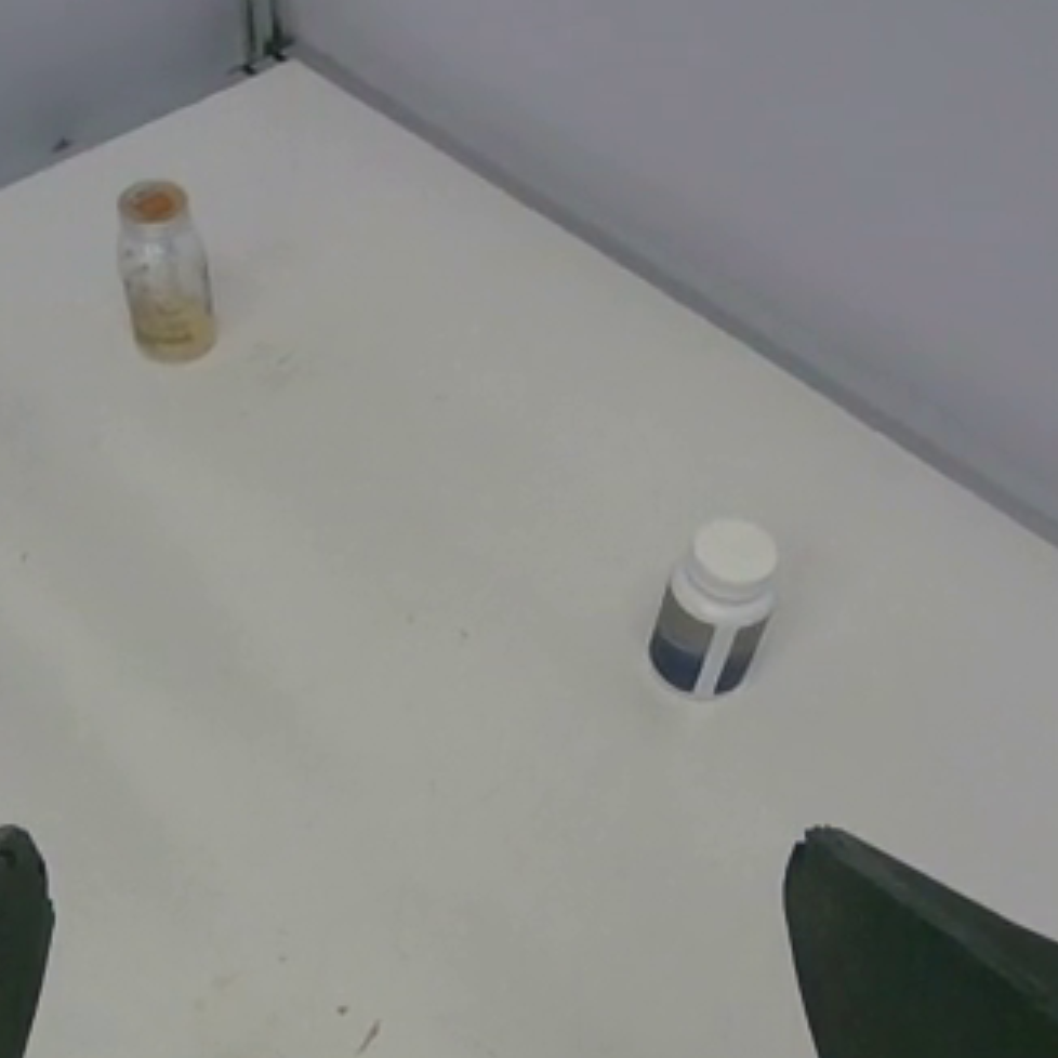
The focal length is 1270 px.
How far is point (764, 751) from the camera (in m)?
0.614
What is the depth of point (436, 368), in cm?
76.6
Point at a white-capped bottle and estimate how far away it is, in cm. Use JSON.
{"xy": [722, 592], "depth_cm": 58.2}
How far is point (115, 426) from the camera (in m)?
0.729
